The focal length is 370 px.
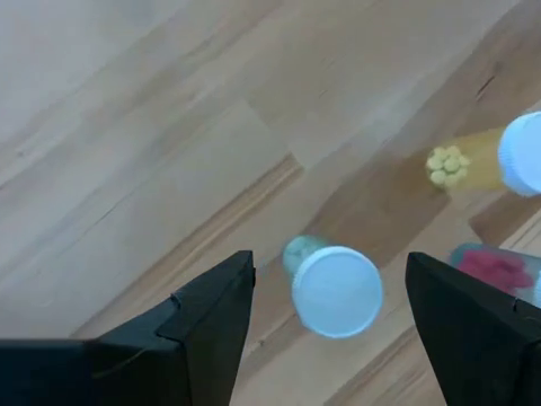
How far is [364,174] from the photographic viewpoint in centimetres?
16.5

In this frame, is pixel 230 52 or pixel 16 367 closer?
pixel 16 367

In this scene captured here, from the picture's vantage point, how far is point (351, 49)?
0.536 feet

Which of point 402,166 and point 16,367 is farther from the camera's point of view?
point 402,166

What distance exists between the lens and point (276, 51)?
0.161m

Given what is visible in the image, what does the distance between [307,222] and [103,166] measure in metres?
0.089

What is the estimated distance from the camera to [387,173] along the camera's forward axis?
0.166 meters

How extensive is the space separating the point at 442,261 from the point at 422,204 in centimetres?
2.9

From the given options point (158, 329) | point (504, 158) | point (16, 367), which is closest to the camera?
point (16, 367)

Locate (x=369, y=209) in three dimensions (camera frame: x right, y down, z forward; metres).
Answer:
(0.046, 0.003, 0.166)

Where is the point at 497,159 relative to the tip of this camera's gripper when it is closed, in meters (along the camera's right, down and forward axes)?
(0.054, -0.034, 0.005)

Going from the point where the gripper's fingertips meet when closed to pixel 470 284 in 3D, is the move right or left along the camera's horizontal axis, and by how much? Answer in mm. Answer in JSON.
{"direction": "right", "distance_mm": 25}

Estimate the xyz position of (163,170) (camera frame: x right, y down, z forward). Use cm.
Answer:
(-4.5, -1.4, 15.9)

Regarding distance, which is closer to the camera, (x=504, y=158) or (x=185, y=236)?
(x=504, y=158)

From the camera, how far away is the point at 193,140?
0.160 metres

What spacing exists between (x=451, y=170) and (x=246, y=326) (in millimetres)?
109

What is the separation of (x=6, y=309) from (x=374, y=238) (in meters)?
0.158

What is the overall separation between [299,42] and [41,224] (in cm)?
13.3

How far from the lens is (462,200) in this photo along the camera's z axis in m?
0.169

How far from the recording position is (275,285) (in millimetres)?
164

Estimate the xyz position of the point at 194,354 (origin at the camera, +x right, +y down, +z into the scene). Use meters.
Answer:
(-0.012, 0.025, 0.061)

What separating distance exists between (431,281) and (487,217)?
108 mm

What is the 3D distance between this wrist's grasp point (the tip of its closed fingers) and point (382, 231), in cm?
6.7

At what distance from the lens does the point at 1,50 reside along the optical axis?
15.4 centimetres

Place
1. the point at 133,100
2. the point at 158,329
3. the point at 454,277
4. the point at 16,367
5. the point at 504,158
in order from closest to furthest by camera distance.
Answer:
the point at 16,367 → the point at 158,329 → the point at 454,277 → the point at 504,158 → the point at 133,100

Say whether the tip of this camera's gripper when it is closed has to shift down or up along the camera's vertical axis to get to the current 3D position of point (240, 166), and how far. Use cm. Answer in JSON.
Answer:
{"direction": "up", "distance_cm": 3.6}

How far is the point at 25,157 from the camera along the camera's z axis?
0.156 m
